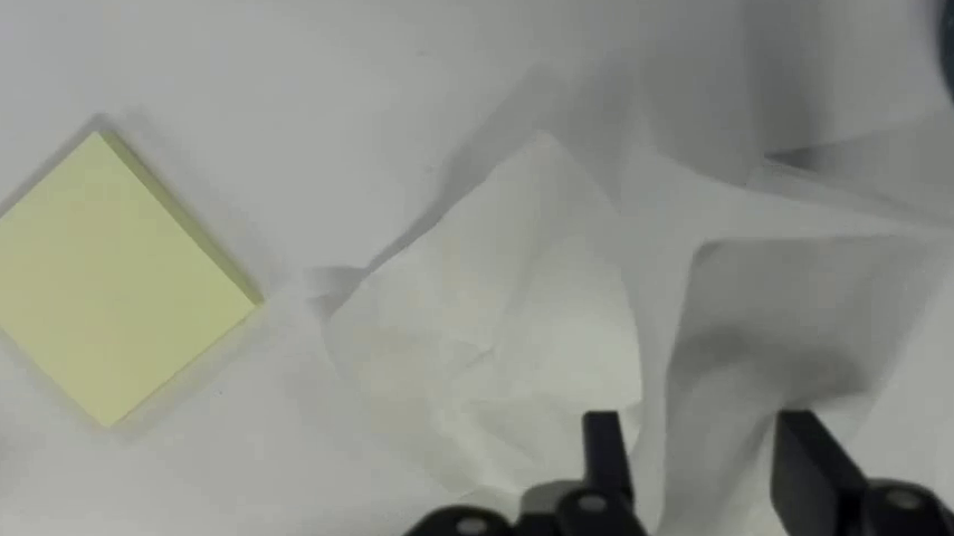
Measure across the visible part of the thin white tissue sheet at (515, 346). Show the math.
True size ≈ 10.8 cm
Endpoints: (398, 445), (613, 265)
Apparent size = √((613 − 398)² + (445 − 265)²) = 280 px
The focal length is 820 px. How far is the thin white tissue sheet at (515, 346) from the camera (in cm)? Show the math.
Depth = focal length × true size ÷ apparent size = 820 × 10.8 ÷ 280 = 31.6 cm
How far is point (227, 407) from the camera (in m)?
0.318
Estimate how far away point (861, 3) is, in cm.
27.5
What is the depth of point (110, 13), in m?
0.277
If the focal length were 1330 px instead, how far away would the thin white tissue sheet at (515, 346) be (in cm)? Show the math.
Depth = focal length × true size ÷ apparent size = 1330 × 10.8 ÷ 280 = 51.3 cm
